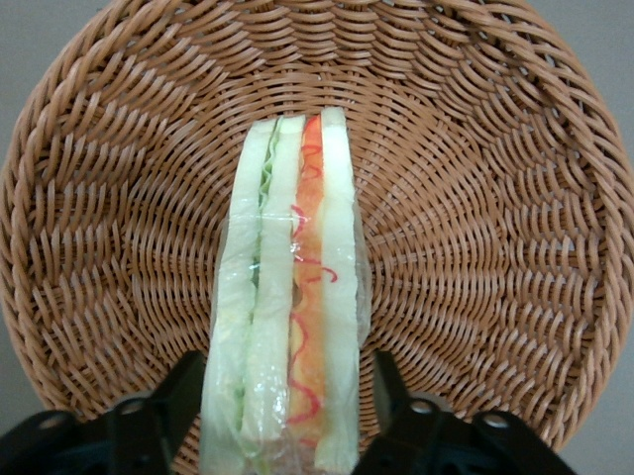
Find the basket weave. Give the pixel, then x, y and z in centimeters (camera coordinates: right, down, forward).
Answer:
[475, 198], at (8.4, -2.4, 20.5)

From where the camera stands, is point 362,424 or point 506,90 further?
point 362,424

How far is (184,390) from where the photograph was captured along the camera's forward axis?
0.132 m

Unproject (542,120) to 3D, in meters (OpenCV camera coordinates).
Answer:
(0.098, -0.054, 0.167)

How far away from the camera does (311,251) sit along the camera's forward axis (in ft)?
0.456

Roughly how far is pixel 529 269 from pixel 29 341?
0.837ft

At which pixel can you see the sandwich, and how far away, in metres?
(298, 268), 0.136 metres

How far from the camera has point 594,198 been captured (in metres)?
0.168

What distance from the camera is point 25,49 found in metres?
0.207

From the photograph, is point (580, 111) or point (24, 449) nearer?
point (24, 449)

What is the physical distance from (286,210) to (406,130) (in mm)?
91

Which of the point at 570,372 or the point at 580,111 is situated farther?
the point at 570,372

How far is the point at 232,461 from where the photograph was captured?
10.9 centimetres

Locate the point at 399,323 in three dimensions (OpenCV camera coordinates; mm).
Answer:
(47, 47, 224)

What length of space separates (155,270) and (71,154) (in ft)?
0.242

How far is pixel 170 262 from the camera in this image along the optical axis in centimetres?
21.8

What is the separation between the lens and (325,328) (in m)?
0.126

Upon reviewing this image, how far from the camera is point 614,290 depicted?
0.167 meters

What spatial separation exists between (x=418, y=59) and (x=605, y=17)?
111 mm
